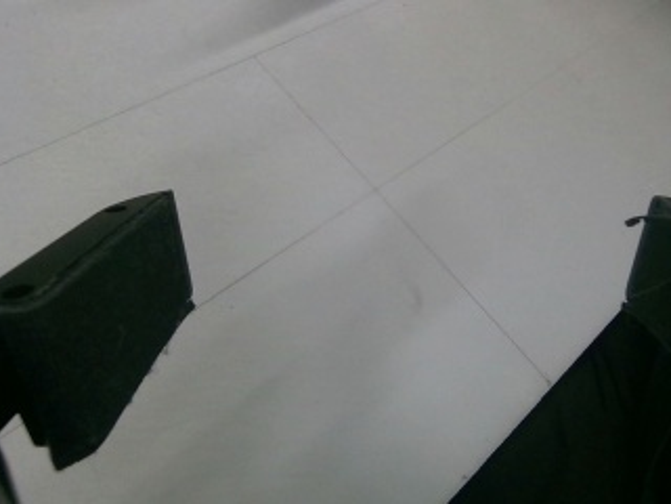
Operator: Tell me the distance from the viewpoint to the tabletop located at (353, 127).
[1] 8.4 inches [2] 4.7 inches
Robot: [1]
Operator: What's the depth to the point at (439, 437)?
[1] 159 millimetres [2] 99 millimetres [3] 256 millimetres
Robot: [1]
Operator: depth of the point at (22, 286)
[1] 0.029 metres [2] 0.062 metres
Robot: [2]
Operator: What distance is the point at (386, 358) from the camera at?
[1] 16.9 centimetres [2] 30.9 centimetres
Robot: [1]
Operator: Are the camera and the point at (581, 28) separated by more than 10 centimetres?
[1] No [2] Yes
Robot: [2]
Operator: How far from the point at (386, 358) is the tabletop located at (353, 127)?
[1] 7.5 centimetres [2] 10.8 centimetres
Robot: [2]
